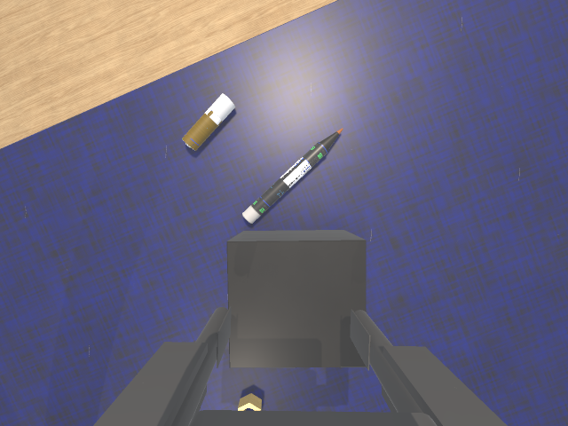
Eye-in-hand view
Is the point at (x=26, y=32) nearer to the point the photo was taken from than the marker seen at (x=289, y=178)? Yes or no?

No.

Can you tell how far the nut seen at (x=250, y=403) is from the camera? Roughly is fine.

Around 0.26m.

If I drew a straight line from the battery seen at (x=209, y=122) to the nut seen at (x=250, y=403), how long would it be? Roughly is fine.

Around 0.31m.

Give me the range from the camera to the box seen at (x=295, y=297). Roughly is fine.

Around 0.19m.

